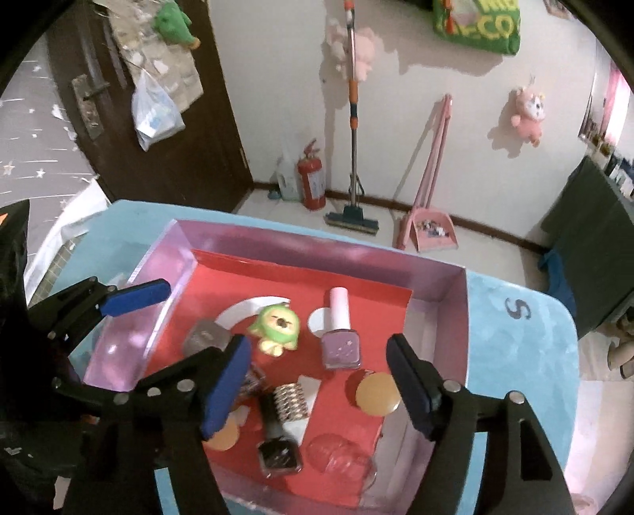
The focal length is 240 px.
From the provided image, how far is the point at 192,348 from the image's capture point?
0.21 meters

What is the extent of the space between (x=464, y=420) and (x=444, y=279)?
0.17 m

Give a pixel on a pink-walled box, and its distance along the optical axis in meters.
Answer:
(317,254), 0.226 meters

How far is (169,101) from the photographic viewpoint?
573 mm

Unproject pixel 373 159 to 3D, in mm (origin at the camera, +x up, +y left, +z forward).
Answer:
(579, -278, 1093)

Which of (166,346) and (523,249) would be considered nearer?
(166,346)

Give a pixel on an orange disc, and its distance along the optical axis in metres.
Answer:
[376,394], 0.178 metres

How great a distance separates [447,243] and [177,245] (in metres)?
1.24

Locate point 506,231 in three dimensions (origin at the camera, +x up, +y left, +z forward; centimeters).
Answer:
(25.6, -111.0, 109.7)

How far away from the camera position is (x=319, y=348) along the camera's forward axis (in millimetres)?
224

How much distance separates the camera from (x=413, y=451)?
0.16 meters

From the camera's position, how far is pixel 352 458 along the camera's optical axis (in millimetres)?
164

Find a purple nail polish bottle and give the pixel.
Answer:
(340, 340)

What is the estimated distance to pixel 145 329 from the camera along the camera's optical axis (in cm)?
22.7

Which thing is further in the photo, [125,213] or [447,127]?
[447,127]

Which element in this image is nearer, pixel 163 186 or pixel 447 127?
pixel 447 127

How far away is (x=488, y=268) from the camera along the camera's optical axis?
3.545 ft

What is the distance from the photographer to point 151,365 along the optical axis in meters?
0.22

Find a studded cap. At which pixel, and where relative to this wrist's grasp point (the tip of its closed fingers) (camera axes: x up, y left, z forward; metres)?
[291, 402], offset (-0.068, 0.023, 0.050)

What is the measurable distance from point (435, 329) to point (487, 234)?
135.2 centimetres

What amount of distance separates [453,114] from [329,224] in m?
0.86
